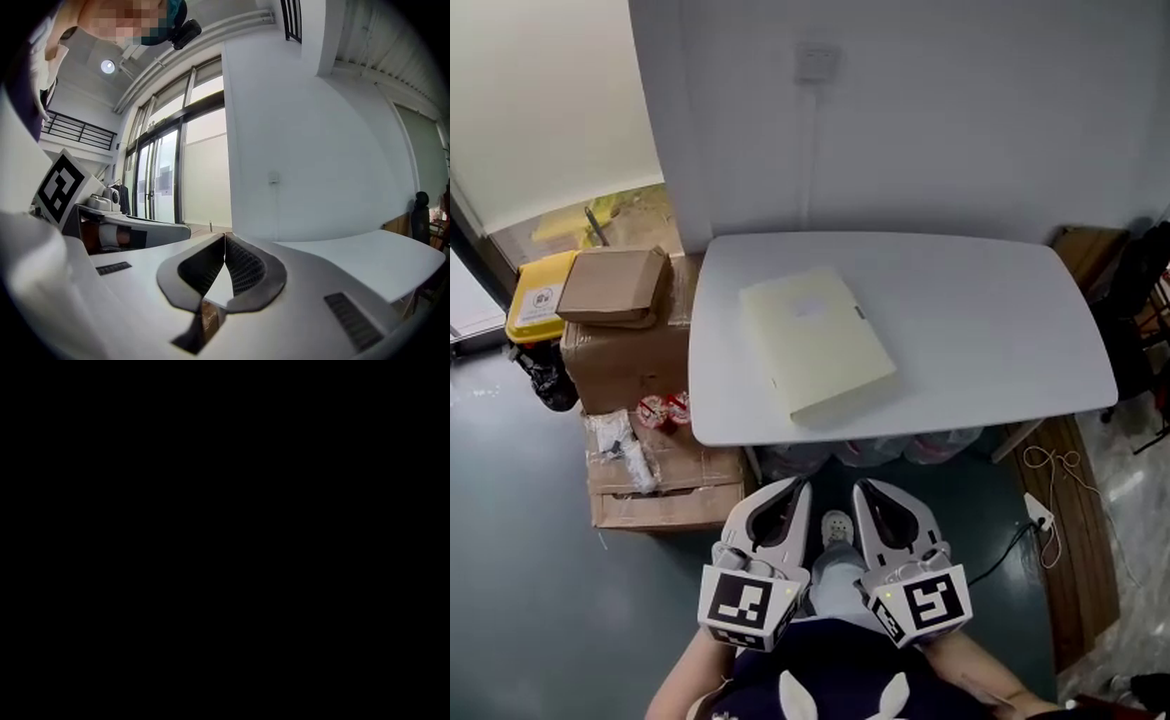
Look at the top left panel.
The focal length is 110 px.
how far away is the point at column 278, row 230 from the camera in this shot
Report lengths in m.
0.73
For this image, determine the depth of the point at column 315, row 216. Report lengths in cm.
64
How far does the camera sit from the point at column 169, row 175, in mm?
1692
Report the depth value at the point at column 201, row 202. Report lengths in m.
1.40
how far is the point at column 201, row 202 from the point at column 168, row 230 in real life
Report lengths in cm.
136
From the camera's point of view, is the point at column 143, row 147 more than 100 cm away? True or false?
true
